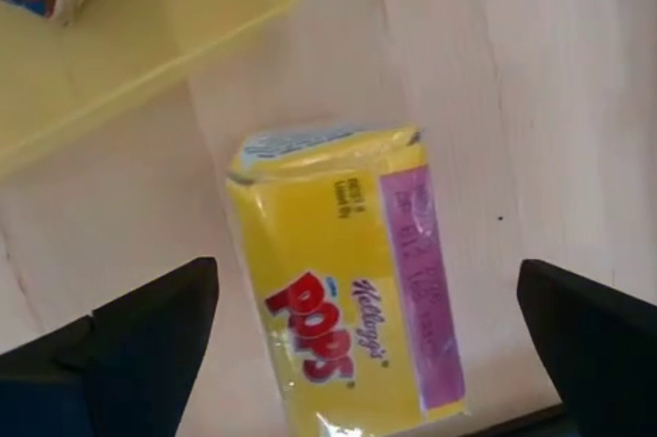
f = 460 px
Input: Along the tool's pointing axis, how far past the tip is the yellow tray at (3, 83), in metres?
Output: Approx. 0.098 metres.
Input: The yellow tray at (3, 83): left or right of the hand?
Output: Left.
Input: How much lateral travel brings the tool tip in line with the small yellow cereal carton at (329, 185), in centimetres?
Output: Left by 1.1 centimetres.
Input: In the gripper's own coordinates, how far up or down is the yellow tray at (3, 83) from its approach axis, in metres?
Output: Up by 0.036 metres.
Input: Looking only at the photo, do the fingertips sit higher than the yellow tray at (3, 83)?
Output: No.
